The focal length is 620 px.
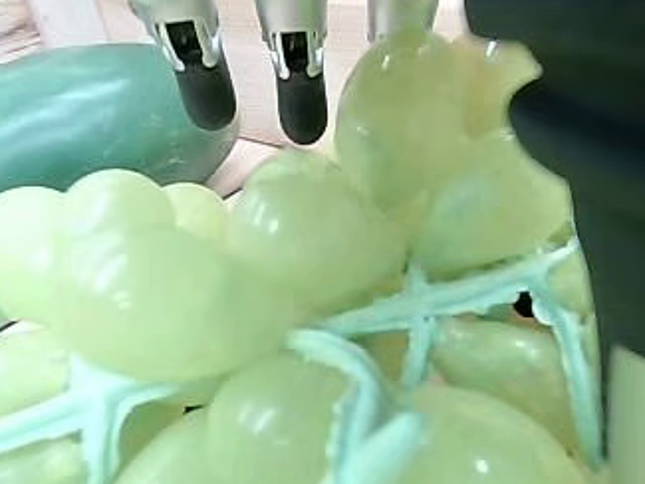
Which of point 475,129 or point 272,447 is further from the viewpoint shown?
point 475,129

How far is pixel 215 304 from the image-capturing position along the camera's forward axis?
0.10 meters

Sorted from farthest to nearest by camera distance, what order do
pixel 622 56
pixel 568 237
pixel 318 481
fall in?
pixel 568 237, pixel 318 481, pixel 622 56

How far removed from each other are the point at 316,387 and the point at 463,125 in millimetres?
58

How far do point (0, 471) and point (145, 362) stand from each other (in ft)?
0.08

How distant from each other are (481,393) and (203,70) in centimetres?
9.9

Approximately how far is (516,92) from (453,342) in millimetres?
54

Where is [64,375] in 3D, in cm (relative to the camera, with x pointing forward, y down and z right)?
(10.4, 2.2, -4.2)

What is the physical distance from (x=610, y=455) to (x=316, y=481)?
0.04 meters

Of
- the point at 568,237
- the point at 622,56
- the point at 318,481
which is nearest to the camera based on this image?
the point at 622,56

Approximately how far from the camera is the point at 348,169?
11.6 cm

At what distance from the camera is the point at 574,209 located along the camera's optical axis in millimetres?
62

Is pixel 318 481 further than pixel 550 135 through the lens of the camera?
Yes

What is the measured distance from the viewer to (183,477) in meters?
0.09

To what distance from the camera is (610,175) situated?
5.4 centimetres

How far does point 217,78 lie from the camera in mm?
156

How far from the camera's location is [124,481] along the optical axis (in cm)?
8.9

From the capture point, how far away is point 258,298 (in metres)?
0.10

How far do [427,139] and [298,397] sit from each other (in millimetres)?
54

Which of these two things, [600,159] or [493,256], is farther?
[493,256]

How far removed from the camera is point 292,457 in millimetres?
84

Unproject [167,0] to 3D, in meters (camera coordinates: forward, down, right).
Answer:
(0.129, -0.045, -0.029)

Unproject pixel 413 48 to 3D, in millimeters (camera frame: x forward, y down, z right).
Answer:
(121, -36, 17)
